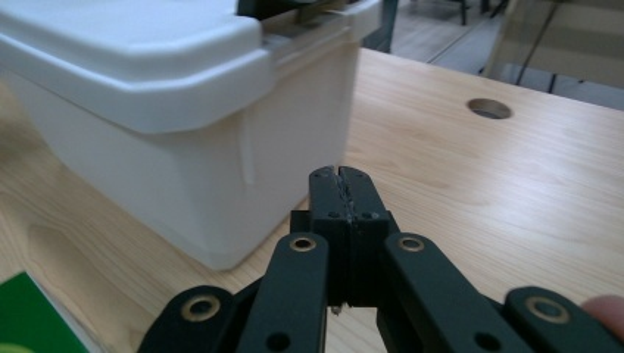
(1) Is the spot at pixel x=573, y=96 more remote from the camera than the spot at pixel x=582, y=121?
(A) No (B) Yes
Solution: (B)
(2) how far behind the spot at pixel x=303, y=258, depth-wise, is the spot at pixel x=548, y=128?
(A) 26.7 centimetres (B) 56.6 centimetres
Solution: (A)
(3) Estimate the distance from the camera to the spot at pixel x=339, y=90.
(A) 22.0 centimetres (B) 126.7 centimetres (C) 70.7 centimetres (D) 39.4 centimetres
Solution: (A)
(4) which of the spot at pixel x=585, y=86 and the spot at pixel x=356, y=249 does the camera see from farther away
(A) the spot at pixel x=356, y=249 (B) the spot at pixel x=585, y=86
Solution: (B)
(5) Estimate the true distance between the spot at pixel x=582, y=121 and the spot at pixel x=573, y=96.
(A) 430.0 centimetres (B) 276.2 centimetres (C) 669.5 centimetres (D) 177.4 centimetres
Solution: (D)
